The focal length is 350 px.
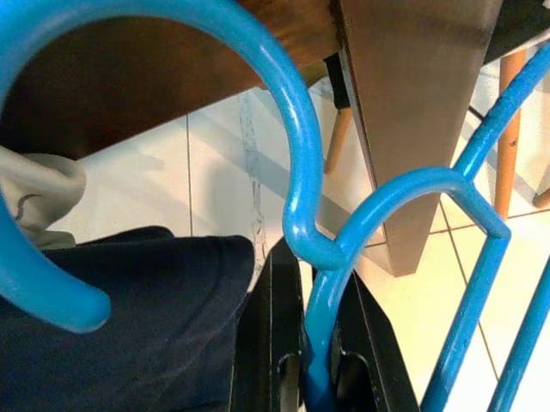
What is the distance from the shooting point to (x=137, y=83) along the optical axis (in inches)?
4.68

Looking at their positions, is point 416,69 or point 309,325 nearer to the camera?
point 309,325

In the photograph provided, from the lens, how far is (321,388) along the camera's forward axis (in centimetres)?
7.3

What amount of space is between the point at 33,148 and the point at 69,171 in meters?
0.016

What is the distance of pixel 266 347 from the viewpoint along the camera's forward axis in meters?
0.066

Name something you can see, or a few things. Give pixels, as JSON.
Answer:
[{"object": "blue plastic hanger", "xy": [301, 172]}]

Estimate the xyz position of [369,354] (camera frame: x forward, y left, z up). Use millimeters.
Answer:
(66, -18, -29)

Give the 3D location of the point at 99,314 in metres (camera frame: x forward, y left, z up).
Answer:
(0.068, 0.035, -0.022)

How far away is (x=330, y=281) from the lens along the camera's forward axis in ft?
0.231

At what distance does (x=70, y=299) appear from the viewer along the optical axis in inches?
2.48

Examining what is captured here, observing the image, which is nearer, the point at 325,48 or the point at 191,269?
the point at 325,48

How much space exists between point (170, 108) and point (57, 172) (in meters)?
0.050

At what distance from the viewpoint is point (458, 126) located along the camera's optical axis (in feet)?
0.572

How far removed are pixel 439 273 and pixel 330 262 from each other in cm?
77.4

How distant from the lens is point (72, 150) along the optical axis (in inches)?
5.72

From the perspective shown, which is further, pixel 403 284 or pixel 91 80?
pixel 403 284

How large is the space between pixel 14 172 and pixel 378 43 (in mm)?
127

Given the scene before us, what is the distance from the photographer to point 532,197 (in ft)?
2.455
